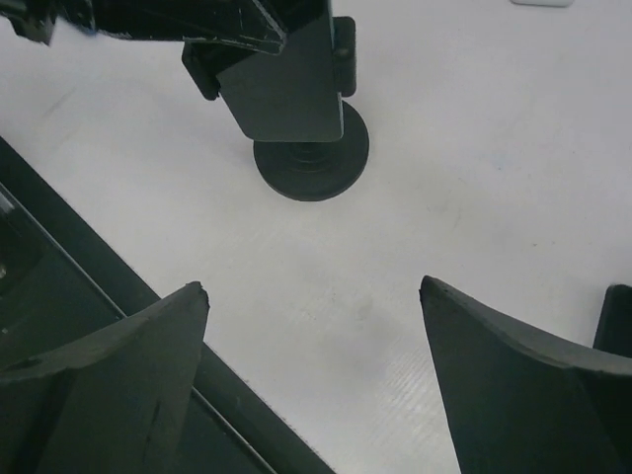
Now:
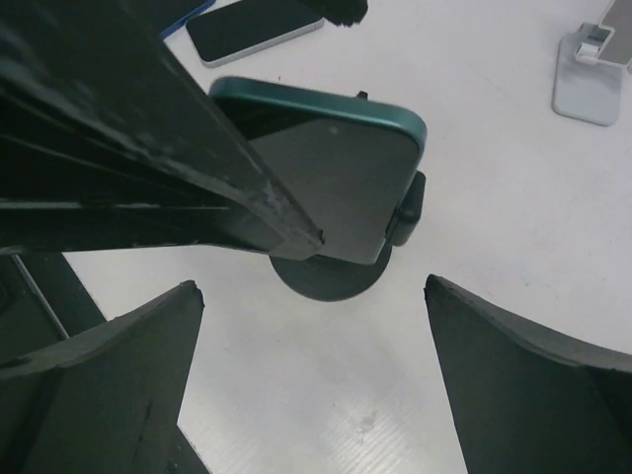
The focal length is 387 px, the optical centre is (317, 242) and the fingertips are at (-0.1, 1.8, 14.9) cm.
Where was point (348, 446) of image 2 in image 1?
[350, 333]
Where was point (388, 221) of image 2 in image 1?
[332, 71]
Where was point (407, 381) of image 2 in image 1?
[399, 272]
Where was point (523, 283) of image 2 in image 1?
[496, 168]
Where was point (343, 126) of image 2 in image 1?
out of view
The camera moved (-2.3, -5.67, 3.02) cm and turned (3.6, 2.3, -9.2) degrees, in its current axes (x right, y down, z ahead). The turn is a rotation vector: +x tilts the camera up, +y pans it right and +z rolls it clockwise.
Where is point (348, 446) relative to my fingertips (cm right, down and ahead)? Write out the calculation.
Same point in image 1: (350, 333)
Lens distortion: small
With the camera's turn undone = (350, 333) rotated by (-3.6, -2.3, 9.2) degrees = (318, 362)
Shift in y = 362 - 446 = -84 px
Pixels from centre = 362 - 242 = 120 px
Depth = (focal length * move down - pixels from centre * move ahead) / shift = (387 * (-5.67) - 120 * 3.02) / (-84) = (-2194.29 - 362.4) / (-84) = -2556.69 / (-84) = 30.4 cm
Right of the camera ≈ 2.5 cm
Down from the camera ≈ 16.2 cm
From the fingertips = (right, down, depth) - fingertips = (2.5, 16.2, 30.4) - (-0.1, 1.8, 14.9) = (2.6, 14.4, 15.5) cm
Is that point where the fingertips would close? no
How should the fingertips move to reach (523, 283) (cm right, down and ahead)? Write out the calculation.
Same point in image 1: (496, 168)
Lens distortion: small
With the camera's turn undone = (496, 168) rotated by (-3.6, -2.3, 9.2) degrees = (484, 221)
Shift in y = 221 - 283 = -62 px
Pixels from centre = 221 - 242 = -21 px
Depth = (focal length * move down - pixels from centre * move ahead) / shift = (387 * (-5.67) - (-21) * 3.02) / (-62) = (-2194.29 - (-63.42)) / (-62) = -2130.87 / (-62) = 34.4 cm
Right of the camera ≈ 18.6 cm
Down from the camera ≈ 3.7 cm
From the fingertips = (right, down, depth) - fingertips = (18.6, 3.7, 34.4) - (-0.1, 1.8, 14.9) = (18.7, 1.9, 19.5) cm
Is that point where the fingertips would close? no
